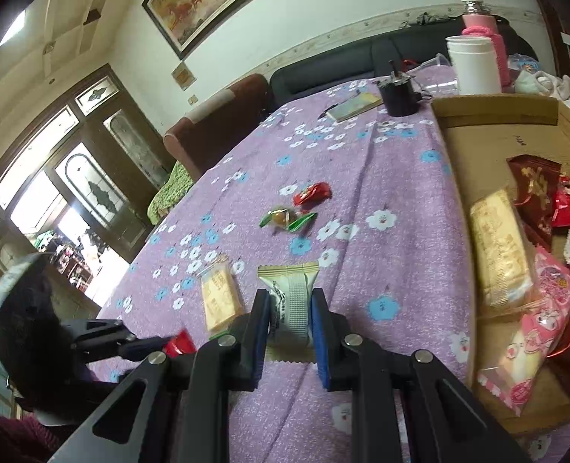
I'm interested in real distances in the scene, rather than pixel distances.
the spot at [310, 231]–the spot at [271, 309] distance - 0.12 m
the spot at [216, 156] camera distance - 1.42 m
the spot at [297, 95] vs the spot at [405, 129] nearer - the spot at [405, 129]
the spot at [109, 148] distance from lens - 2.33 m
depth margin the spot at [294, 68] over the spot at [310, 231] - 1.13 m
